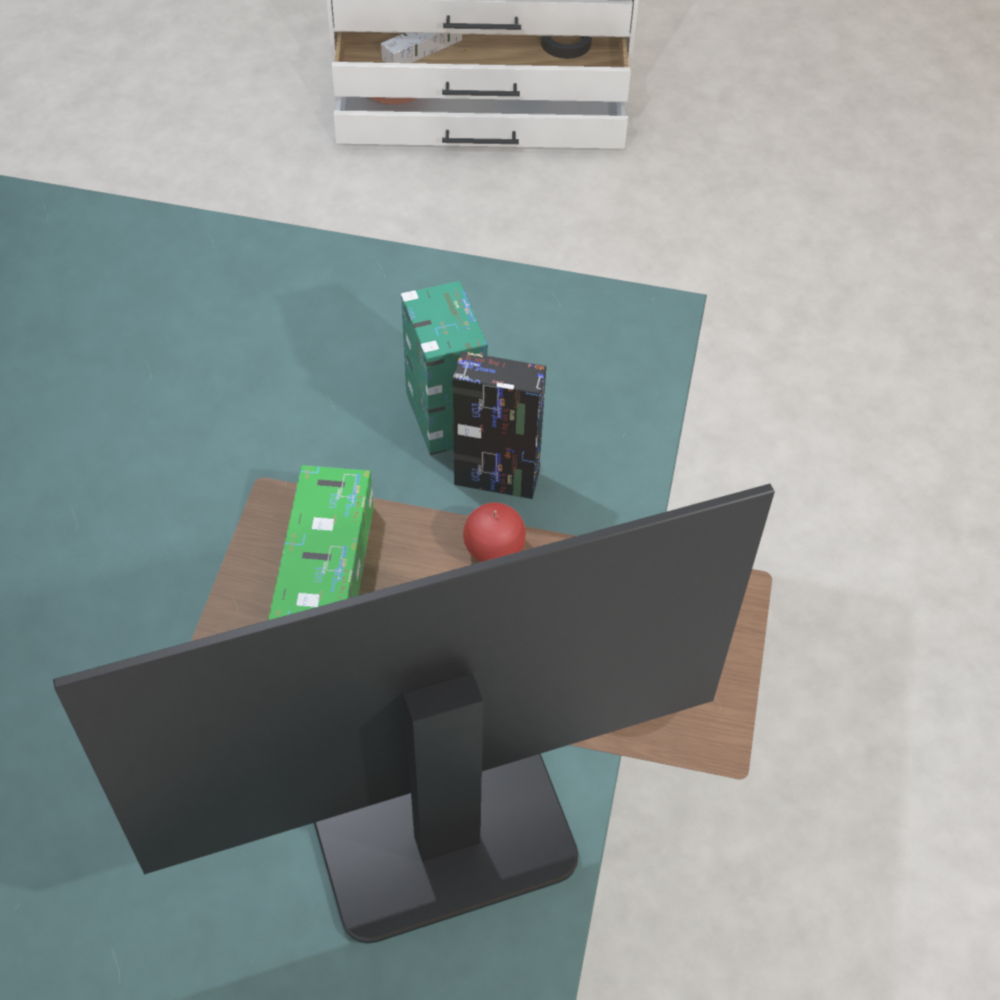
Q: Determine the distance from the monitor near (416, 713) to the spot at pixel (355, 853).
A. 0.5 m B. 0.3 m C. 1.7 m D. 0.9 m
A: B.
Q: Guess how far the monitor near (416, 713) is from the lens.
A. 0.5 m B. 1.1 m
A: B.
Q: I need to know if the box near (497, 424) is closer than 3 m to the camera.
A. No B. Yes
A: B.
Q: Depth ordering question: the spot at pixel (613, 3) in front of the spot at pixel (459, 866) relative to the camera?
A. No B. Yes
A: A.
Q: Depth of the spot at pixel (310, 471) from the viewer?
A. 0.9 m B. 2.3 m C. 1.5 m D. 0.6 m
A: C.
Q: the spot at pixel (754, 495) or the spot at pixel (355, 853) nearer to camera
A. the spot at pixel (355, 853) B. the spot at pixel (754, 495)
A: B.
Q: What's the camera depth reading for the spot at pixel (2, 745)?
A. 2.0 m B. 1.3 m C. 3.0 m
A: B.
